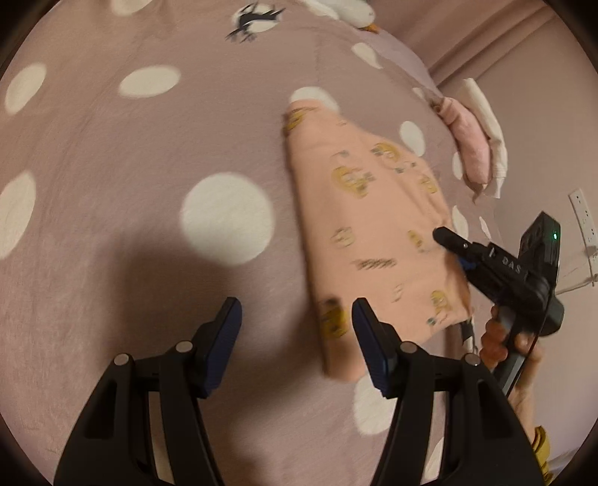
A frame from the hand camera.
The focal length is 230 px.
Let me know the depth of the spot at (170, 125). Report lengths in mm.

150 mm.

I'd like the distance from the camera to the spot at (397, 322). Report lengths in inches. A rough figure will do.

6 in.

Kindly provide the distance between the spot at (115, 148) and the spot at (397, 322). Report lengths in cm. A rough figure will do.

25 cm.

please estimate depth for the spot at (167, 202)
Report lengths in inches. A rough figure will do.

5 in.

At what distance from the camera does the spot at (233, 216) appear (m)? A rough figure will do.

0.15 m.

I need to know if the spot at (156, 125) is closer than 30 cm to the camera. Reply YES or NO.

YES.

